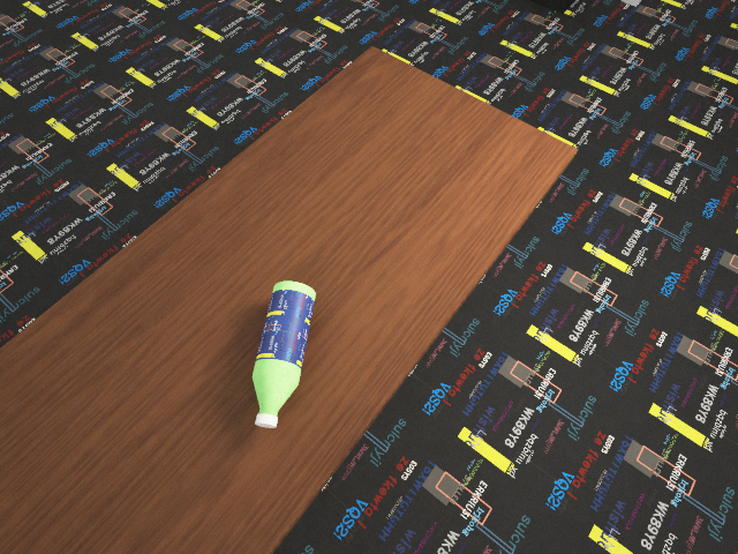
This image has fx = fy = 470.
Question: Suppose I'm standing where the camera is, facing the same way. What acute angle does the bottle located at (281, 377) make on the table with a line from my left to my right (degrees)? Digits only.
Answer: 83

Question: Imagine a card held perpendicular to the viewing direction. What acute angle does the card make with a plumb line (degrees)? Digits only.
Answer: 61

